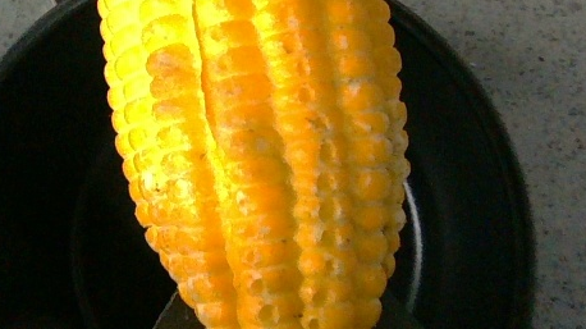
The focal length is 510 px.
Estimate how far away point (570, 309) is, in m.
0.19
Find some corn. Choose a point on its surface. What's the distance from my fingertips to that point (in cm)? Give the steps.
Where the fingertips would meet: at (271, 253), depth ~ 10.0 cm
Corn: at (252, 59), depth ~ 7.0 cm
Ahead = object depth - fingertip depth = 7.0 - 10.0 = -3.0 cm
Right of the fingertips ~ -0.5 cm
Down from the fingertips ~ -3.3 cm
Distance = sqrt(ahead**2 + right**2 + down**2) = sqrt((-3.0)**2 + (-0.5)**2 + (-3.3)**2) = 4.5 cm
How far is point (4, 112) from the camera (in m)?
0.17
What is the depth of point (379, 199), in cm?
7.1
